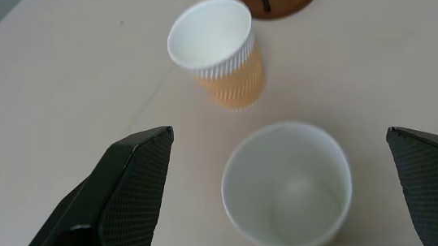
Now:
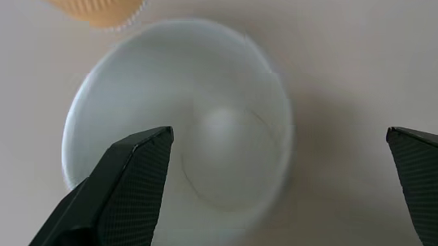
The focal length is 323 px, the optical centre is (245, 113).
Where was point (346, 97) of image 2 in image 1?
[388, 177]
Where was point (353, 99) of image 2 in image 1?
[393, 180]
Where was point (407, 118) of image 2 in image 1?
hidden
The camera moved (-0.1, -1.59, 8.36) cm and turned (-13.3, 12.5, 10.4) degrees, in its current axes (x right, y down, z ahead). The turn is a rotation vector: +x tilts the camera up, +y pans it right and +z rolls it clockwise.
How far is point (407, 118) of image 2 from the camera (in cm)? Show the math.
In image 1: hidden, so can't triangulate
Estimated depth ~ 17.0 cm
